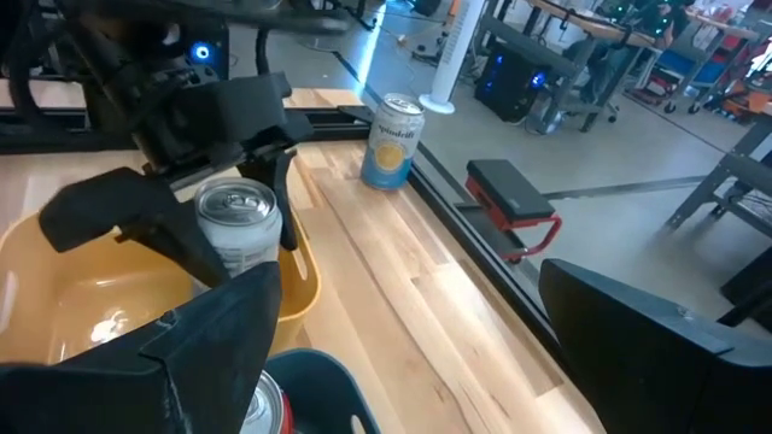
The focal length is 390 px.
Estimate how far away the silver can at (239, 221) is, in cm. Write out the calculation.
Actual span ≈ 5.1 cm
Opposite edges: (206, 233), (278, 209)
Span in the image = √((278 − 206)² + (233 − 209)²) = 76 px
Distance = focal length × actual span ÷ span in the image = 390 × 5.1 ÷ 76 = 26.2 cm
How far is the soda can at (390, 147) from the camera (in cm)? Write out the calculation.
Actual span ≈ 12.5 cm
Opposite edges: (378, 187), (406, 97)
Span in the image = √((406 − 378)² + (187 − 97)²) = 94 px
Distance = focal length × actual span ÷ span in the image = 390 × 12.5 ÷ 94 = 51.9 cm
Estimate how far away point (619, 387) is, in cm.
7.8
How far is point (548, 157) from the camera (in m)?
2.943
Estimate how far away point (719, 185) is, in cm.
245.0
